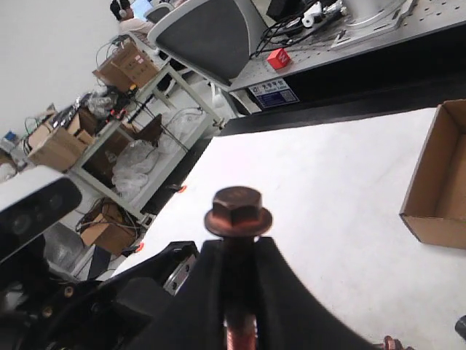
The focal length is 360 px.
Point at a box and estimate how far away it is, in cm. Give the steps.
Location: (426, 209)
Edge pixels: (433, 122), (433, 243)
Apparent size = 243 - 122 = 121 px
Real size ≈ 12.9 cm
Depth = focal length · real size / apparent size = 360 · 12.9 / 121 = 38.4 cm
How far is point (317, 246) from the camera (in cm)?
45.2
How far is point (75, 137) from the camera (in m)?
2.14
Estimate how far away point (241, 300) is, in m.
0.11
